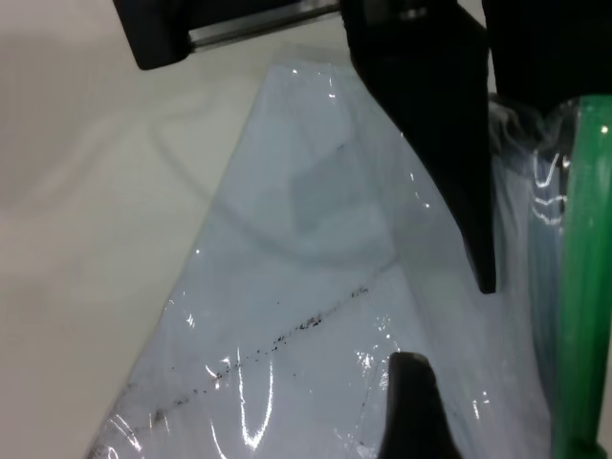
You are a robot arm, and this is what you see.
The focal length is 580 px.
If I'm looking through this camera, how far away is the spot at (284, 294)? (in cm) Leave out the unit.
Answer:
27.9
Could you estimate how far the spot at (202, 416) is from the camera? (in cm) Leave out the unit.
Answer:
27.0
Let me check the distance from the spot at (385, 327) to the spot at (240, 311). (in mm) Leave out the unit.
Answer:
70
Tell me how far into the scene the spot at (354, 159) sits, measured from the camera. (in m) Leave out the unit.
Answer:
0.292
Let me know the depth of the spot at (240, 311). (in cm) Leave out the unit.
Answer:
28.1
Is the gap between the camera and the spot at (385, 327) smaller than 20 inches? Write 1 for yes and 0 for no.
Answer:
1
